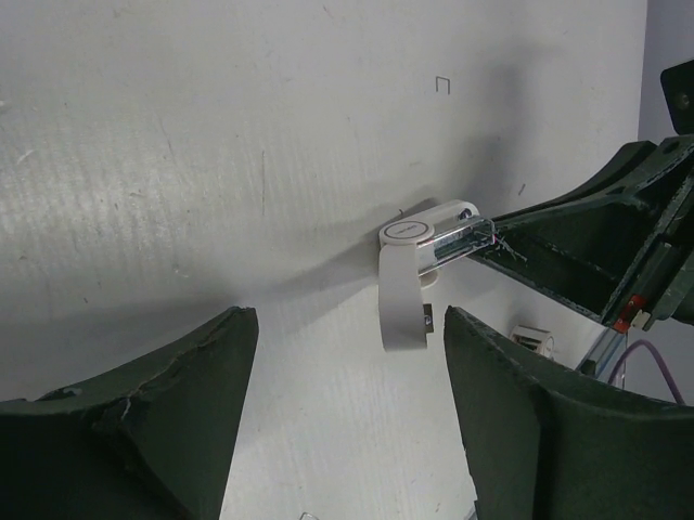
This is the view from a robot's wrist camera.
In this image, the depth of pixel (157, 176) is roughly 0.130 meters.
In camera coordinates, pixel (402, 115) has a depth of 0.210 meters.
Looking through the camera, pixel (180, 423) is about 0.089 meters away.
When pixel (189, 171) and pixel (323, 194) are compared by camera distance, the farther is pixel (323, 194).
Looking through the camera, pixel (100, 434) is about 0.061 meters away.
